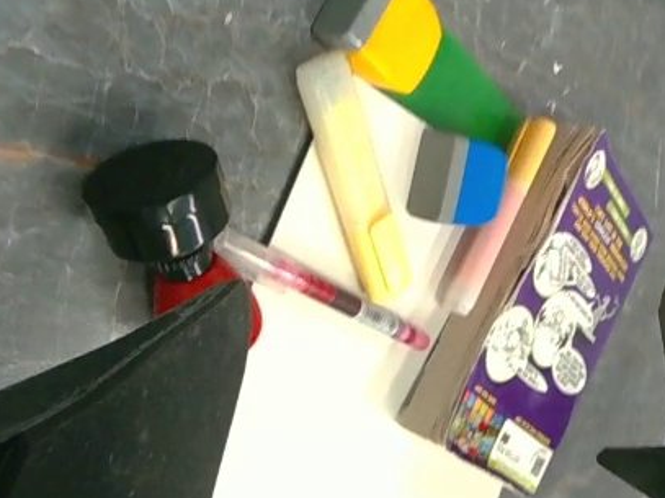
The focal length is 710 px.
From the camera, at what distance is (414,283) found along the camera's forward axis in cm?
36.1

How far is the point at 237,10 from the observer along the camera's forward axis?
25.8cm

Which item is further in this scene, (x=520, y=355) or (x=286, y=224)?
(x=520, y=355)

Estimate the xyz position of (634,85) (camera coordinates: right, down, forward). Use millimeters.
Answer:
(230, -125, 504)

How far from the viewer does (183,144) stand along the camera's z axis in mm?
239

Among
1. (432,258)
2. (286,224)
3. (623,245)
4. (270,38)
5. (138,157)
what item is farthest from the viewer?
(623,245)

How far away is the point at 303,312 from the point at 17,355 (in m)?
0.113

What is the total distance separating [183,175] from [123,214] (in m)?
0.021

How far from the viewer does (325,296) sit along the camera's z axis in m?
0.312

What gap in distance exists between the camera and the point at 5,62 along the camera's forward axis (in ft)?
0.706

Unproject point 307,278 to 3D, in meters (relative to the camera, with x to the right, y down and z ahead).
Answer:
(-0.009, 0.012, 0.304)

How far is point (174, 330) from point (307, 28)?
194 millimetres

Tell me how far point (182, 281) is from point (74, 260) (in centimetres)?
3.5

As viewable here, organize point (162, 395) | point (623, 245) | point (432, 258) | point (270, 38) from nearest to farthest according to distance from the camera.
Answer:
point (162, 395) < point (270, 38) < point (432, 258) < point (623, 245)

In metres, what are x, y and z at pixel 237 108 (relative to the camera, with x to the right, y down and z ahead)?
(-0.034, -0.053, 0.271)

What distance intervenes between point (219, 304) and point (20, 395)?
0.043 metres

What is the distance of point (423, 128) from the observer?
339mm

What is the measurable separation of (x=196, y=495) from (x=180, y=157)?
0.432 ft

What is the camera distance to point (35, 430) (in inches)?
3.18

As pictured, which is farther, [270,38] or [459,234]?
[459,234]

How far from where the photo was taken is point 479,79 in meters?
0.363

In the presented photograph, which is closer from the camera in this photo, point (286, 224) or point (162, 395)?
point (162, 395)

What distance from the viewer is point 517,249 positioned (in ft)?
1.234
